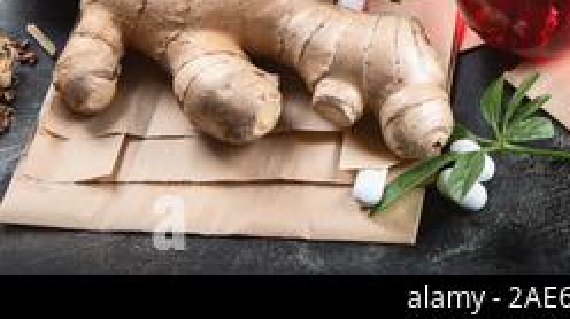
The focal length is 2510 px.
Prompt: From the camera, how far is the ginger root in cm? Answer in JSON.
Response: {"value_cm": 103.7}

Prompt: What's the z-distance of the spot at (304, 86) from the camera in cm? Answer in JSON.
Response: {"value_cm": 104.2}

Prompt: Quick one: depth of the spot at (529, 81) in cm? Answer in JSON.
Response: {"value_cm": 102.6}

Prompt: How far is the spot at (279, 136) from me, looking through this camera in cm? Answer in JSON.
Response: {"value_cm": 102.6}

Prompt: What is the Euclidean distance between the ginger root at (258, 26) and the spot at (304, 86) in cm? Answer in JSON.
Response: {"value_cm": 3.2}

